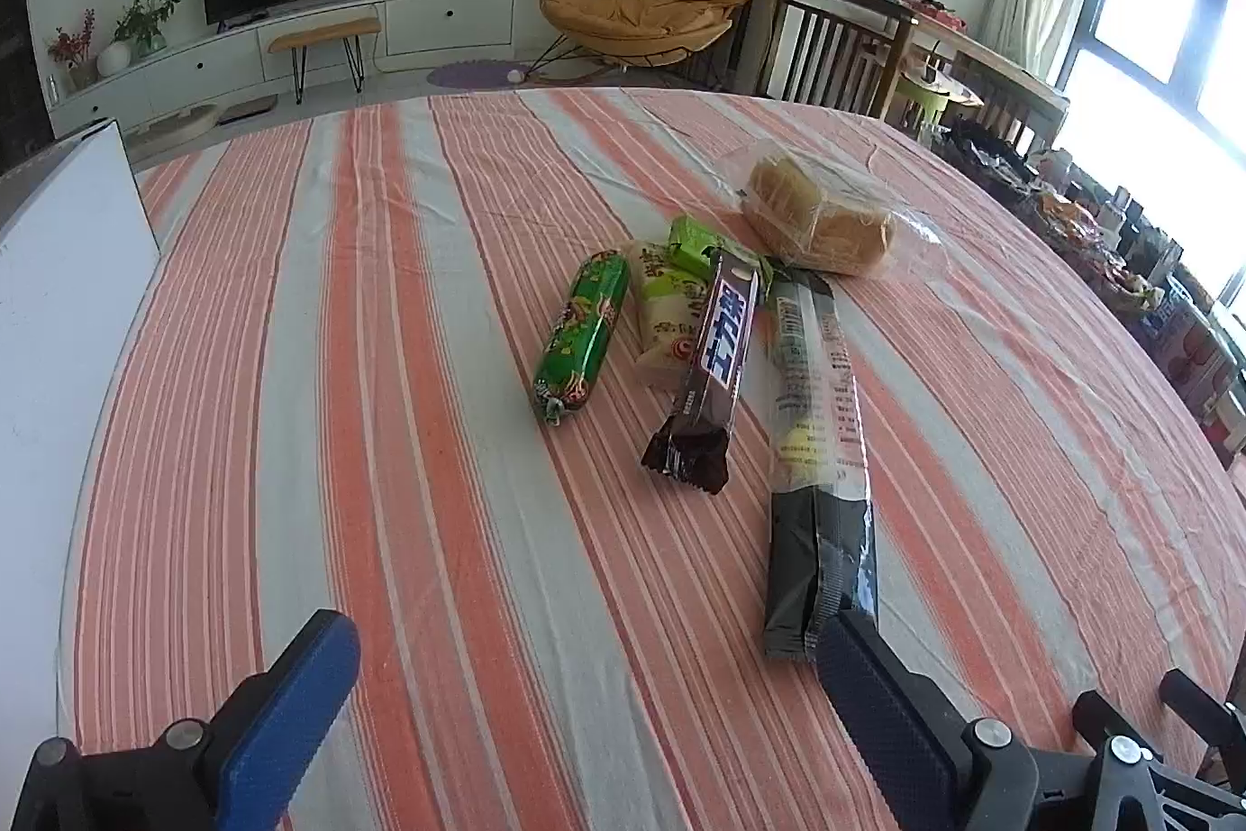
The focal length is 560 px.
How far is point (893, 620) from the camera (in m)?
0.17
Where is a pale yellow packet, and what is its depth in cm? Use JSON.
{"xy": [662, 317], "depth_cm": 22.1}
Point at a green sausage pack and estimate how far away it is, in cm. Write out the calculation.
Position in the image: (582, 337)
Opposite edges: (554, 325), (608, 348)
Span in pixels = √((608 − 554)² + (348 − 325)²) = 59 px
True span ≈ 2.2 cm
Depth = focal length × true span / span in pixels = 560 × 2.2 / 59 = 20.9 cm
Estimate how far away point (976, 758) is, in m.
0.06
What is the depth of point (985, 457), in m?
0.22
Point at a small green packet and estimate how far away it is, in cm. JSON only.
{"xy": [694, 247], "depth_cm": 25.0}
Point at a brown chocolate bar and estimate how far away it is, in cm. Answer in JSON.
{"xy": [709, 369], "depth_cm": 18.9}
